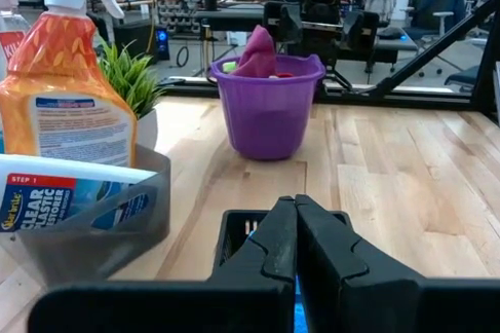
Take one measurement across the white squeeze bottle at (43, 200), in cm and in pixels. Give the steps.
Actual span ≈ 5.4 cm
Edge pixels: (43, 158), (43, 227)
Span in the image = 227 − 158 = 69 px
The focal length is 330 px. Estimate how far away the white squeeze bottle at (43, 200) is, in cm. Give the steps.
Depth = focal length × actual span / span in the image = 330 × 5.4 / 69 = 25.8 cm
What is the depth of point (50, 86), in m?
0.27
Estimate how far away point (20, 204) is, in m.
0.24
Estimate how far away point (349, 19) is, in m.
0.53
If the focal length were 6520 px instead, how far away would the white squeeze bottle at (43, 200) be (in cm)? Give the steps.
Depth = focal length × actual span / span in the image = 6520 × 5.4 / 69 = 510.3 cm
